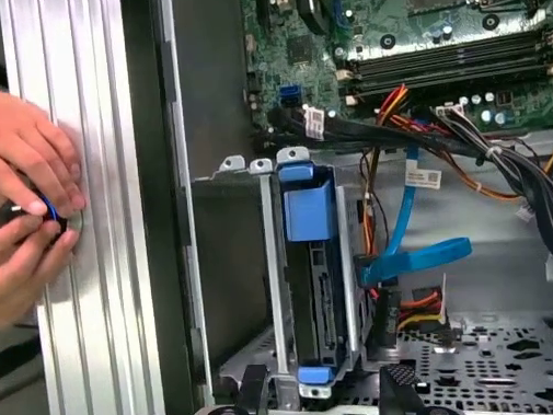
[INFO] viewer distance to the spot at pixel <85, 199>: 0.466 m
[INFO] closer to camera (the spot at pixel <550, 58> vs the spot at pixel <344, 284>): the spot at pixel <344, 284>
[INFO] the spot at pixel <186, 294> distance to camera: 0.232 m
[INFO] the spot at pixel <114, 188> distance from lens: 0.456 m
